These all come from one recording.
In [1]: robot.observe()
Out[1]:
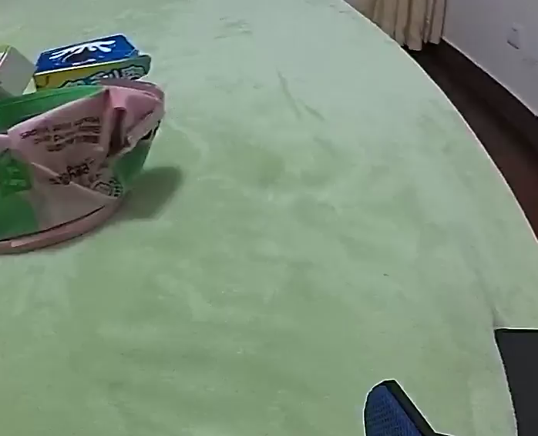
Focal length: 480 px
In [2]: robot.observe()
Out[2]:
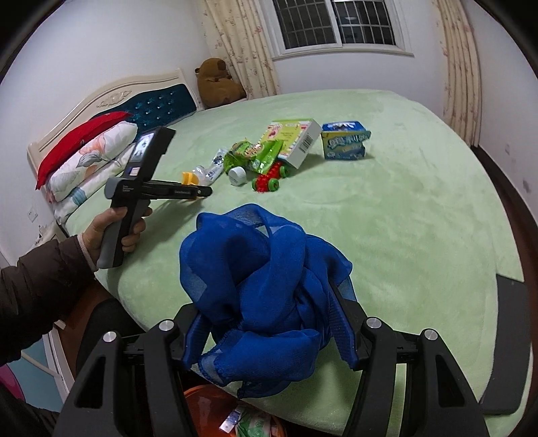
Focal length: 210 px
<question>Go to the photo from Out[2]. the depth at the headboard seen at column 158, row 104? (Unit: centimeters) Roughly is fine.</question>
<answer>From the lens, the headboard seen at column 158, row 104 is about 145 centimeters away.</answer>
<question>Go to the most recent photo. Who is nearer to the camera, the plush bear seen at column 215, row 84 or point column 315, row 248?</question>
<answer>Of the plush bear seen at column 215, row 84 and point column 315, row 248, the lower depth value goes to point column 315, row 248.</answer>
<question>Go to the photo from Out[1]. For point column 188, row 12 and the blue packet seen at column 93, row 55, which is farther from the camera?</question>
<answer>Ranking point column 188, row 12 and the blue packet seen at column 93, row 55 by depth, the farther comes out as point column 188, row 12.</answer>
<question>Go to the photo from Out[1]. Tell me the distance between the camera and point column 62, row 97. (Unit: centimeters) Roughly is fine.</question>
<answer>From the lens, point column 62, row 97 is about 20 centimeters away.</answer>
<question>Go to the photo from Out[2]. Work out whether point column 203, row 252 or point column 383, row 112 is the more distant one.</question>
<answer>Of point column 203, row 252 and point column 383, row 112, the one sitting further away is point column 383, row 112.</answer>
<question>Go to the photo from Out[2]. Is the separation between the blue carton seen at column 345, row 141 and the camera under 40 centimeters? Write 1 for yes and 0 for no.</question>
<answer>1</answer>
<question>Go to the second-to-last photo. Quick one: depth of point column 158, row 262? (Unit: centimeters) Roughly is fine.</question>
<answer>Along the camera's viewing axis, point column 158, row 262 is 22 centimeters out.</answer>
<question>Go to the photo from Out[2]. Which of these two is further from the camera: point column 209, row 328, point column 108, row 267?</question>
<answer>Between point column 209, row 328 and point column 108, row 267, the greater distance from the camera belongs to point column 108, row 267.</answer>
